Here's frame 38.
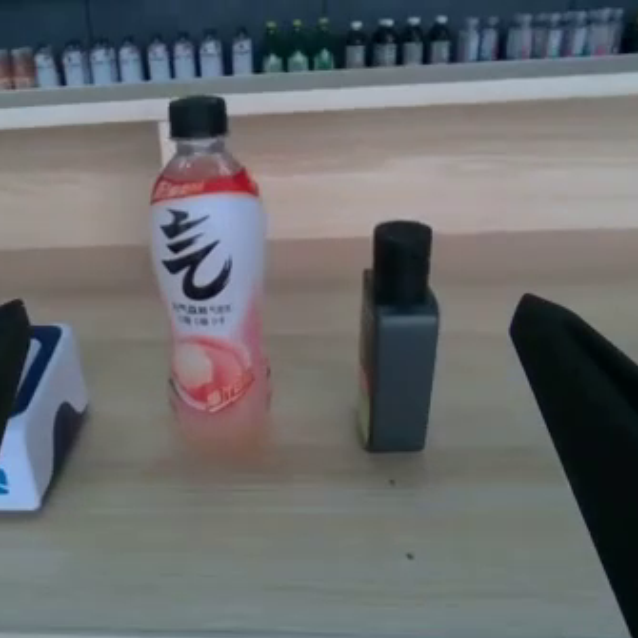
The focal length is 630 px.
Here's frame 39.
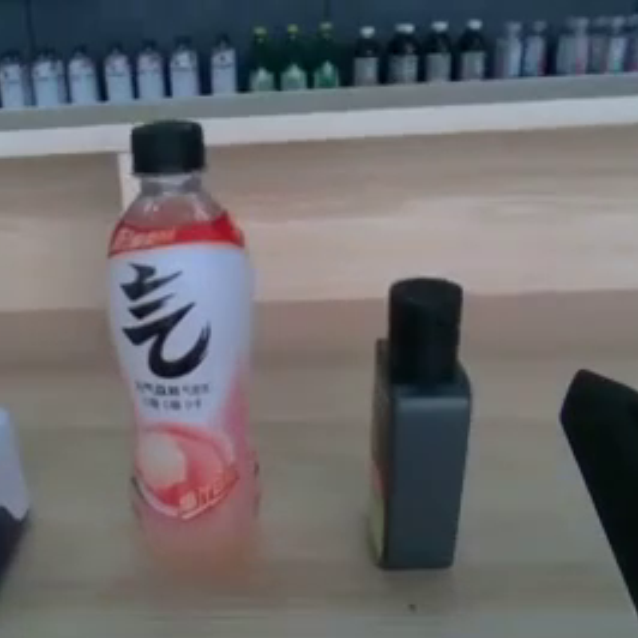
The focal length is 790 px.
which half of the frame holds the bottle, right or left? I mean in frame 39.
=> left
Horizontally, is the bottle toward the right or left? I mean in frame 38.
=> left
